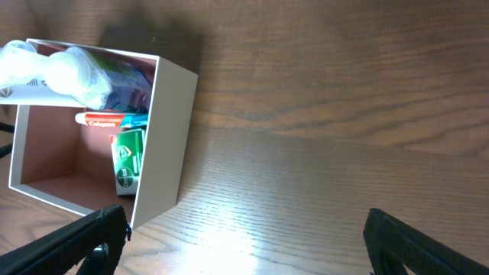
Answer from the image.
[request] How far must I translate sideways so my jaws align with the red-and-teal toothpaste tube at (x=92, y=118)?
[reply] 22.0 centimetres left.
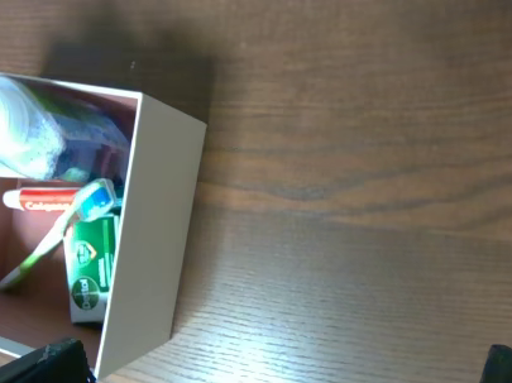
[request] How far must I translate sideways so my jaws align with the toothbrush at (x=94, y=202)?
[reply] 14.2 centimetres left.
